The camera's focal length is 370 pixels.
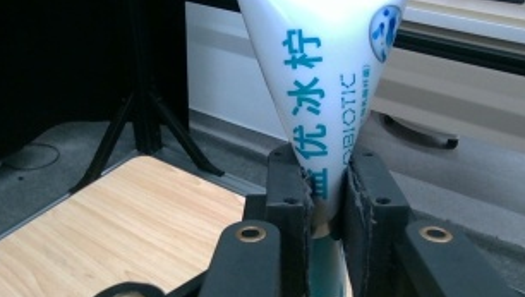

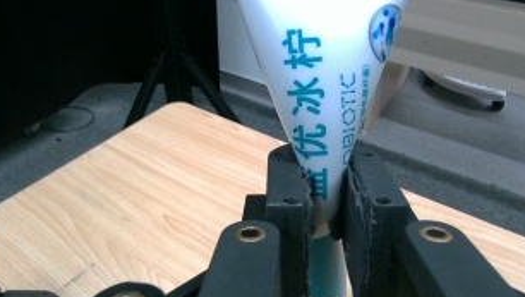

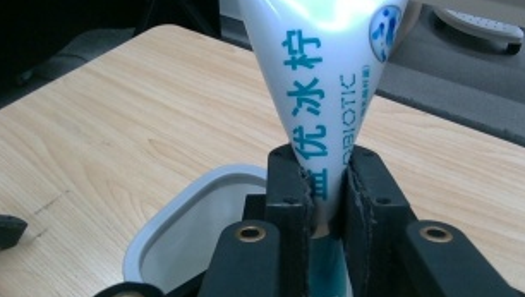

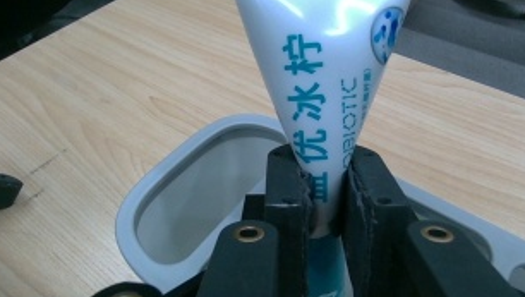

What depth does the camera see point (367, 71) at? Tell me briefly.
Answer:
From the lens, point (367, 71) is about 3.0 in away.
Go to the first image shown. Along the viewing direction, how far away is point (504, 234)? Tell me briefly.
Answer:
The camera sees point (504, 234) at a depth of 50.6 in.
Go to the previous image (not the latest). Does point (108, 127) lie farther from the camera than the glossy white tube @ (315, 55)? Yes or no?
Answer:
Yes
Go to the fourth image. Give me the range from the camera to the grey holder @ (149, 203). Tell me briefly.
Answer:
The grey holder @ (149, 203) appears at a camera distance of 5.3 in.
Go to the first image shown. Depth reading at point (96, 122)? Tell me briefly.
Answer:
In camera coordinates, point (96, 122) has a depth of 69.6 in.
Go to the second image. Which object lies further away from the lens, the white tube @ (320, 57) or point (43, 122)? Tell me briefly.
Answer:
Comparing the white tube @ (320, 57) with point (43, 122), the object at greater depth is point (43, 122).
